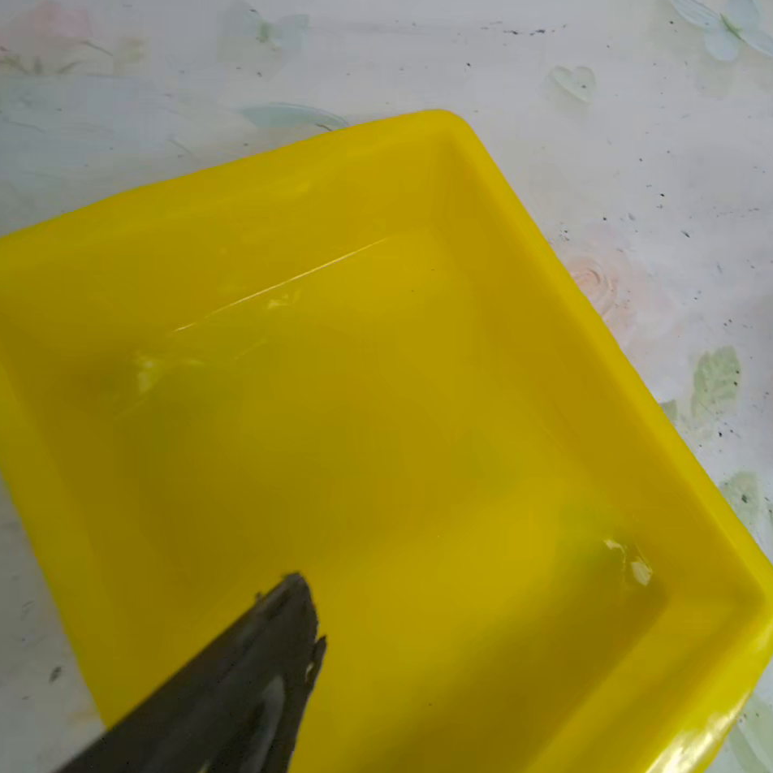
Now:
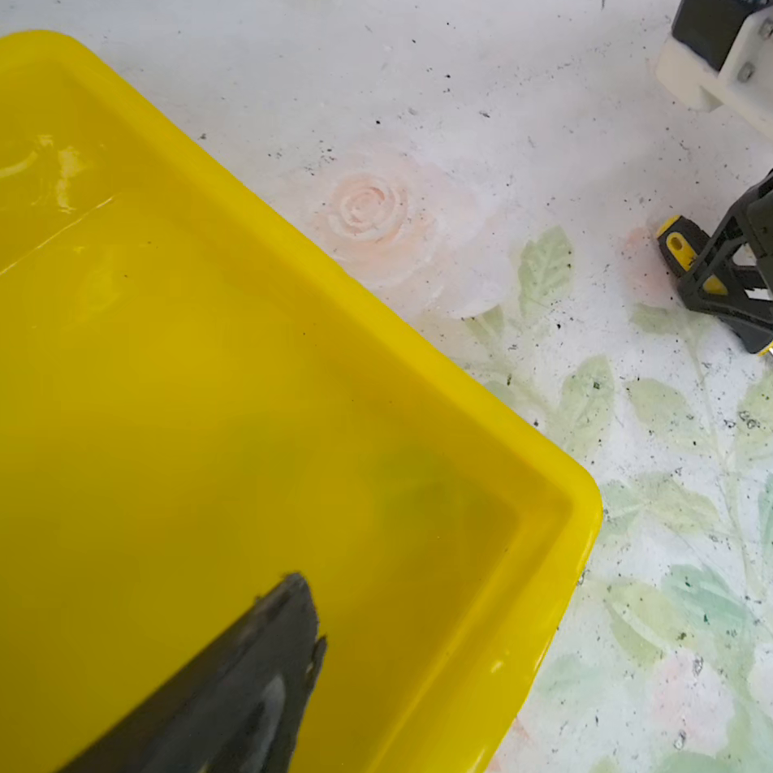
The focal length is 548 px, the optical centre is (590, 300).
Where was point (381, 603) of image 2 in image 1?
[547, 633]
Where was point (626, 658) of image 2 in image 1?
[736, 768]
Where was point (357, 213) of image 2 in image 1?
hidden
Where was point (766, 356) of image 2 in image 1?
out of view
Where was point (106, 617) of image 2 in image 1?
[349, 566]
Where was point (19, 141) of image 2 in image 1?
[397, 180]
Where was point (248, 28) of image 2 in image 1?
[523, 119]
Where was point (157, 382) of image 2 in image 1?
[418, 384]
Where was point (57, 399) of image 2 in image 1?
[348, 375]
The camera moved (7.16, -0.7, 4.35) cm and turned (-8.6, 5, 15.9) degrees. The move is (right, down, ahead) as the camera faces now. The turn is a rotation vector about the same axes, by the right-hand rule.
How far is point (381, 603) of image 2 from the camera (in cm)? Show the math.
In image 1: (547, 633)
Lens distortion: small, but non-square pixels can throw off triangulation
Depth: about 20.6 cm
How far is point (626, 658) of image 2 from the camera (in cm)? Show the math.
In image 1: (736, 768)
Lens distortion: small, but non-square pixels can throw off triangulation
Depth: about 22.5 cm
